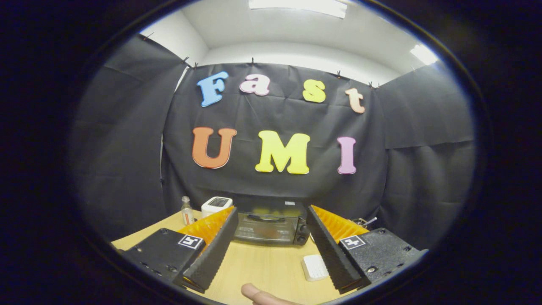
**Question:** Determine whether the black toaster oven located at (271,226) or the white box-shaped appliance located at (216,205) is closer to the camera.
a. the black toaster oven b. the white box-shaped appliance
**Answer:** a.

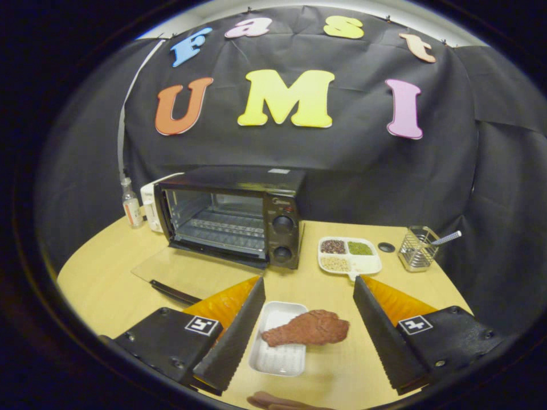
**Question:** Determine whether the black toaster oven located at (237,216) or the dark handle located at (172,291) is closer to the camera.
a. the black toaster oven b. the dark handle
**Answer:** b.

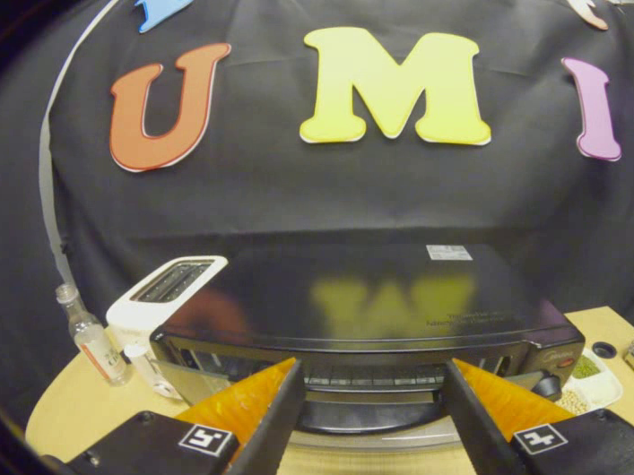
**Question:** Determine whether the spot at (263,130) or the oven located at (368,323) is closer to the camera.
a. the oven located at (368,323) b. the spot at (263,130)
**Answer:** a.

